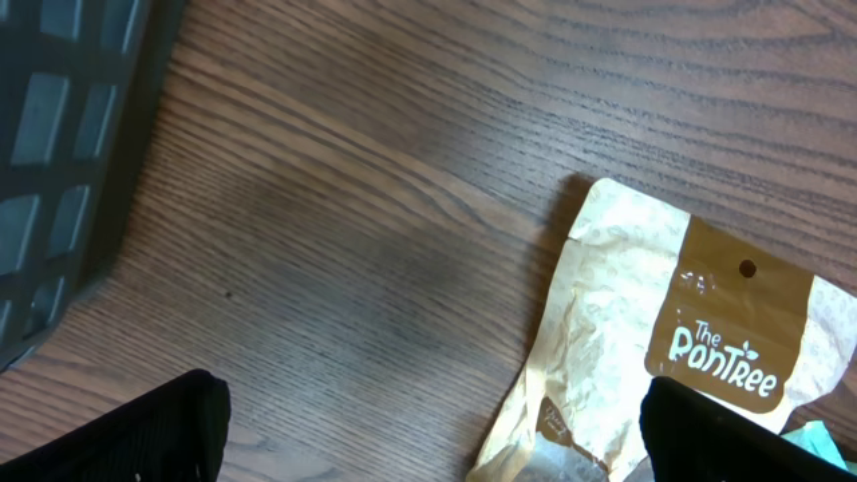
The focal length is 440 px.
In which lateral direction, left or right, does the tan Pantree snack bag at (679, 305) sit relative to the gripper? right
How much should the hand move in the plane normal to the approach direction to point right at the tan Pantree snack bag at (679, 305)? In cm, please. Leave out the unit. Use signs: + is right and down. 10.0, 2.7
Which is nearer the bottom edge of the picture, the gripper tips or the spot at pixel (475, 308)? the gripper tips
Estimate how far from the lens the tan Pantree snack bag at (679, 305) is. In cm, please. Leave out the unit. 17.3
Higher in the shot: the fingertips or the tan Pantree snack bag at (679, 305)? the tan Pantree snack bag at (679, 305)
